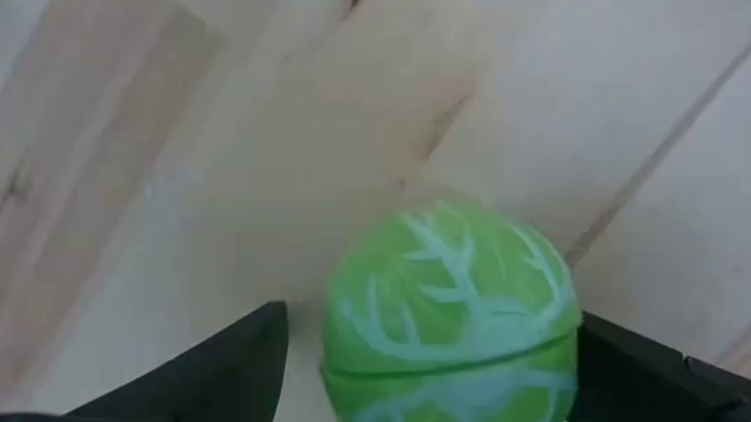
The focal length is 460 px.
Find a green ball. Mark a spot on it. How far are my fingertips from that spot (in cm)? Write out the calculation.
Where the fingertips would meet: at (415, 317), depth ≈ 10.9 cm
Green ball: at (455, 312), depth ≈ 7.4 cm
Ahead = object depth - fingertip depth = 7.4 - 10.9 = -3.5 cm
Right of the fingertips ≈ 0.3 cm
Down from the fingertips ≈ -0.7 cm
Straight-line distance = √(ahead² + right² + down²) = √((-3.5)² + 0.3² + (-0.7)²) = 3.6 cm
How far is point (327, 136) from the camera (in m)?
0.10
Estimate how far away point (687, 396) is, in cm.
6.2
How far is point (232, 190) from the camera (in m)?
0.10
